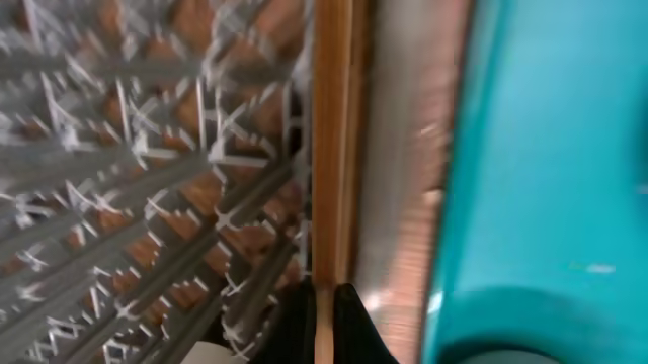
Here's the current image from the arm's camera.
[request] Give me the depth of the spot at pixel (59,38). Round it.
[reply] About 19 cm.
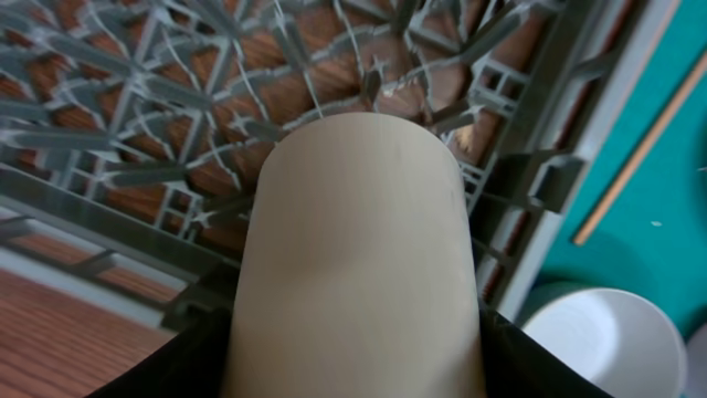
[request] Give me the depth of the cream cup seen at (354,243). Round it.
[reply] About 8 cm.
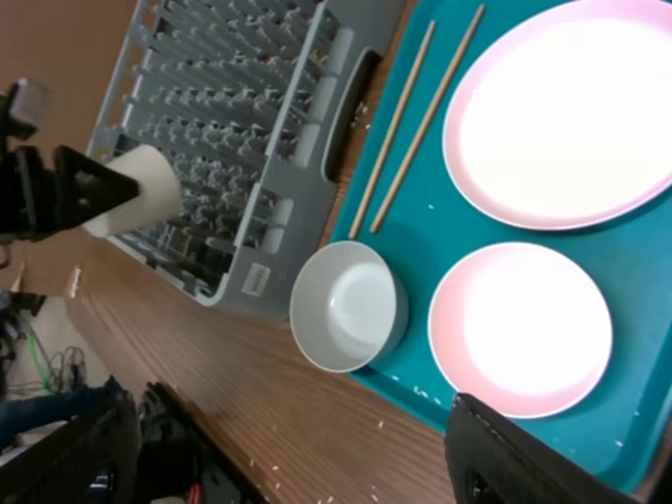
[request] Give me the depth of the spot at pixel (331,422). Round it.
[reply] About 46 cm.
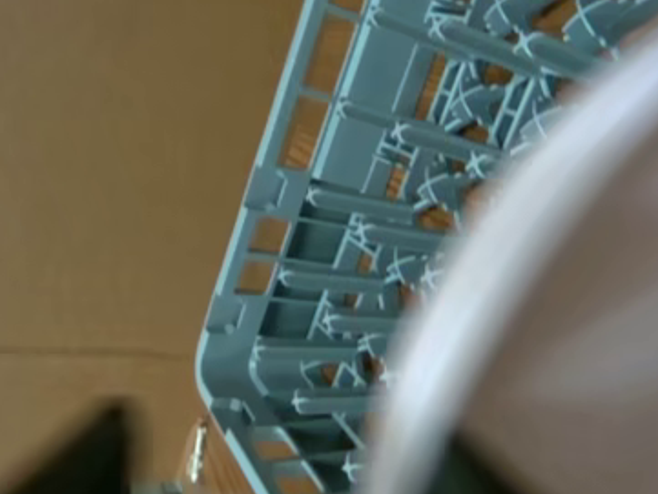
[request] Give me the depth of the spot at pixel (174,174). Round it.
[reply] About 49 cm.
